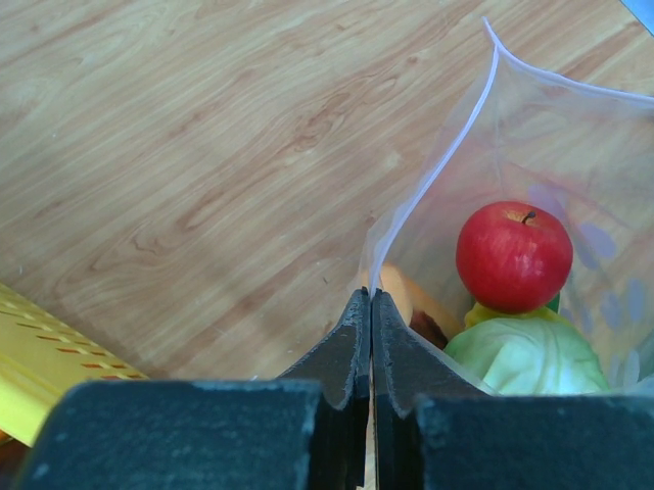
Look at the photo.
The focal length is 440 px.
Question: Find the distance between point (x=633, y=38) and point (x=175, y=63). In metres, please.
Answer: 0.509 m

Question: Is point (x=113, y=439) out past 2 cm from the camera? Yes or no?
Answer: Yes

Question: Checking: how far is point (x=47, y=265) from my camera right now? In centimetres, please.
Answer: 40.6 cm

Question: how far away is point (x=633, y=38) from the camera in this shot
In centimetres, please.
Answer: 47.5 cm

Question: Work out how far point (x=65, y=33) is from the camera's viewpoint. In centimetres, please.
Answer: 45.6 cm

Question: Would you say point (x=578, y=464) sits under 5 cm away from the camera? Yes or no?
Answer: Yes

